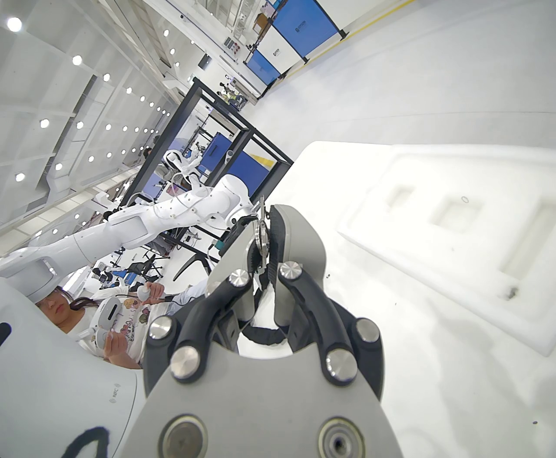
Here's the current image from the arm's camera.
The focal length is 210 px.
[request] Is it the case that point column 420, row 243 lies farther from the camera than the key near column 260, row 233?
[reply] Yes
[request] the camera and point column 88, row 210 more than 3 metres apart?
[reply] Yes
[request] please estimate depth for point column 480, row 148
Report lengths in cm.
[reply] ~26.0 centimetres
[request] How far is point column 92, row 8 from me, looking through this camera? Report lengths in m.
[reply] ~3.030 metres
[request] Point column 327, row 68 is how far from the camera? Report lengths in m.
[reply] ~3.089 metres
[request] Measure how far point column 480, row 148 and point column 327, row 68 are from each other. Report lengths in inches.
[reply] ~143.6 inches
